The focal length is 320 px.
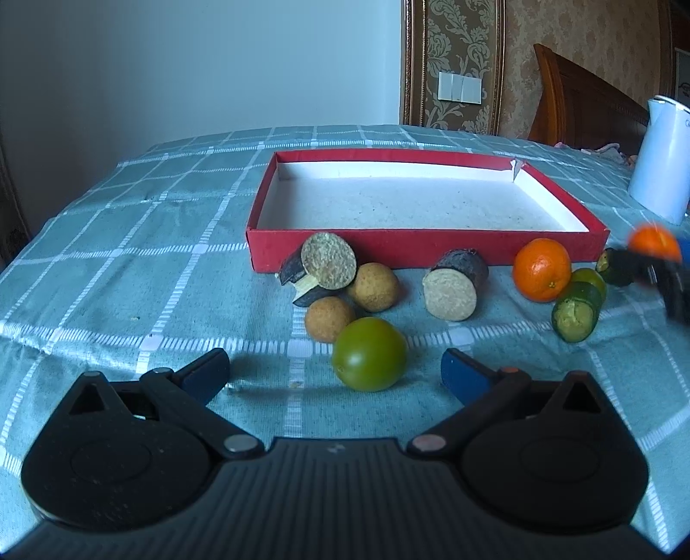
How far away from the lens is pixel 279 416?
0.431 feet

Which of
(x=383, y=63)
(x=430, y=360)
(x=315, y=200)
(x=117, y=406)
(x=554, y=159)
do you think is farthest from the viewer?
(x=383, y=63)

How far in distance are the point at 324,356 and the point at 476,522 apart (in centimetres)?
12.9

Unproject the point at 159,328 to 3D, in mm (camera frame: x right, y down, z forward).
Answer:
(-108, 34, 174)

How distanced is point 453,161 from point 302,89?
1.976ft

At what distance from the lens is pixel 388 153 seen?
35.3 centimetres

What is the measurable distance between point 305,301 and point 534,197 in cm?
31.9

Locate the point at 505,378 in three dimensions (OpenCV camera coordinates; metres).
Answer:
(0.053, 0.033, 0.086)

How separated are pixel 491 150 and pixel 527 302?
0.442 meters

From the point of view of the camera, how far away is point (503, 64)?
2.622ft

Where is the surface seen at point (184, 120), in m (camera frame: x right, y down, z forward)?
(-0.402, -0.406, 0.722)

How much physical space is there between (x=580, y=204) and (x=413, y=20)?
0.732m

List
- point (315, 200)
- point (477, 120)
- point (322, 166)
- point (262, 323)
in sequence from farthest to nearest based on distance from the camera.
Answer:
1. point (477, 120)
2. point (322, 166)
3. point (315, 200)
4. point (262, 323)

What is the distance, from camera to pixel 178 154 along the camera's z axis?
493 mm

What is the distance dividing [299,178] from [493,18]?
95.8cm

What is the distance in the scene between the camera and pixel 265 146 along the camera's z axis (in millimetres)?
499

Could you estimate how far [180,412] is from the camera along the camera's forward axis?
2.70 inches

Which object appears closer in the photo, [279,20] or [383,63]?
[279,20]

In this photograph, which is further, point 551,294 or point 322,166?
point 322,166

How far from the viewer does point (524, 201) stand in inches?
12.80

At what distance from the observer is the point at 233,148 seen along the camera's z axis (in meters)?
0.498

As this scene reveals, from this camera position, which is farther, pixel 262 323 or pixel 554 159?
pixel 554 159

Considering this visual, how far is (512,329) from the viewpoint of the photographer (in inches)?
6.66
